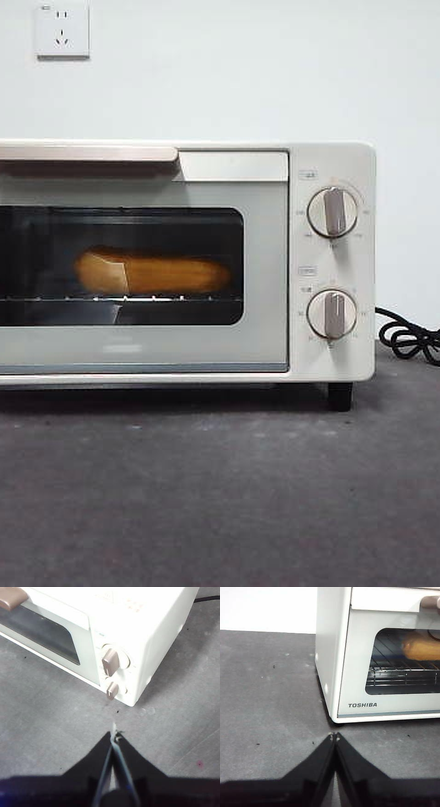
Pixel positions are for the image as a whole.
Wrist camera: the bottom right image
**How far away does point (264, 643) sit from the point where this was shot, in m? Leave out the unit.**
0.60

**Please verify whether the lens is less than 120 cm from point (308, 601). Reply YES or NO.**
YES

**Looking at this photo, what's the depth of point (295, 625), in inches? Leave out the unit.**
28

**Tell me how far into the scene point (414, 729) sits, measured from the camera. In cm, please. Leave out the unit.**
33

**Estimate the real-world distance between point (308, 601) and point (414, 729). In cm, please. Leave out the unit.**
53

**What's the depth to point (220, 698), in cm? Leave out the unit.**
36

